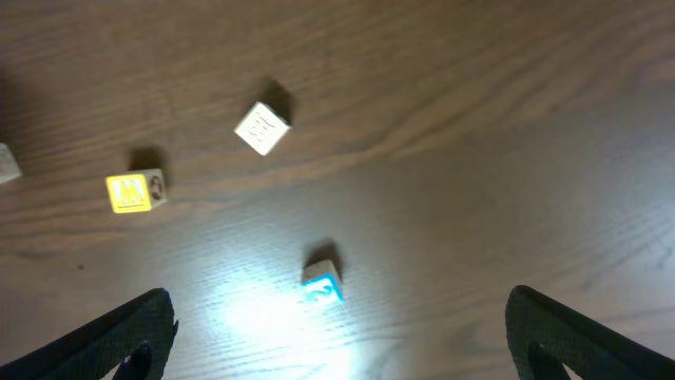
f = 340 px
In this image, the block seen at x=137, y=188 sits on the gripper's left.
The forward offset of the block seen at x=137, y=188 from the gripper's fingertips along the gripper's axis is 175 millimeters.
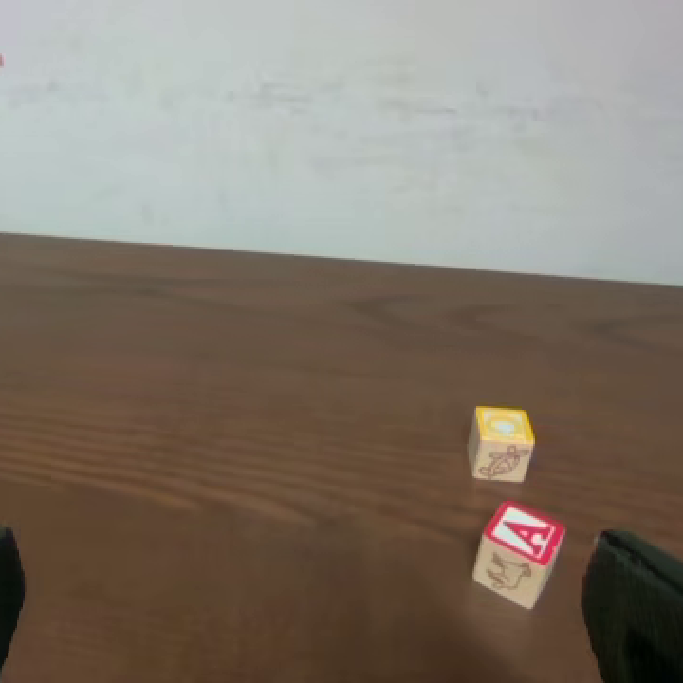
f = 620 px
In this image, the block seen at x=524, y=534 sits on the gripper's right.
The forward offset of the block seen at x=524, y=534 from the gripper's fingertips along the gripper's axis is 142 millimeters.
